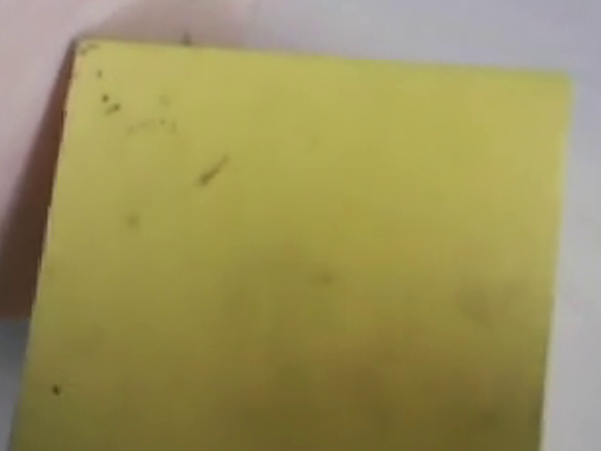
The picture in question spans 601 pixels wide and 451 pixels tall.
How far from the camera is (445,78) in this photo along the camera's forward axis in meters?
0.111

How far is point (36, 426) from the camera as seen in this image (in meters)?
0.116

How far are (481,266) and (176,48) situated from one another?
0.147 ft

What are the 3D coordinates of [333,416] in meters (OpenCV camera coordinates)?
(0.004, 0.021, 0.109)

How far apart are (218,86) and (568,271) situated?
0.077 meters

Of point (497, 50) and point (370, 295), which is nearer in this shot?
point (370, 295)

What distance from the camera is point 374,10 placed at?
0.175 m

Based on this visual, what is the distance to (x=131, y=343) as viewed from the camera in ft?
0.376

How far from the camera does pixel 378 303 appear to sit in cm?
10.9

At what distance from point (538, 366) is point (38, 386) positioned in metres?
0.057

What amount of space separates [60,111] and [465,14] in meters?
0.080

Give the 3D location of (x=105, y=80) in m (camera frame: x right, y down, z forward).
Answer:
(-0.024, -0.018, 0.119)

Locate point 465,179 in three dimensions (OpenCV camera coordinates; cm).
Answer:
(1.8, -0.5, 10.9)

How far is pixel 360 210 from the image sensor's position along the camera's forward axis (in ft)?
0.364

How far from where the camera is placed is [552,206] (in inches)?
4.22

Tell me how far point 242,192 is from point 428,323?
2.6 cm

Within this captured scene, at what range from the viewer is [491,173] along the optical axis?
0.109 meters

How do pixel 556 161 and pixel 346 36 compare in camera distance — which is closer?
pixel 556 161

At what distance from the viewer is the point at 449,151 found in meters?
0.110

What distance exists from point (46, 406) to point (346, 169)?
0.045 metres
